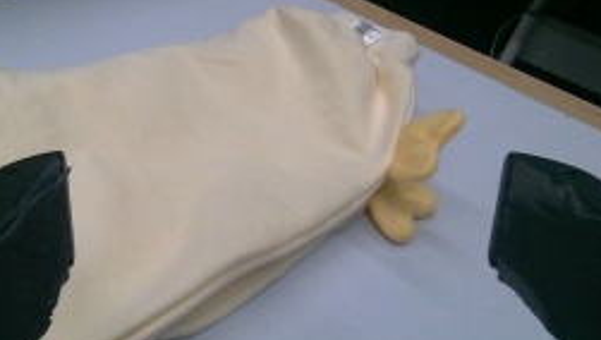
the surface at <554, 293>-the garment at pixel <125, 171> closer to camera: surface at <554, 293>
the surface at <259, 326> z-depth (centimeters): 19.5
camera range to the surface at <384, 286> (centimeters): 22.7
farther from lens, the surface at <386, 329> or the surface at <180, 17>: surface at <180, 17>
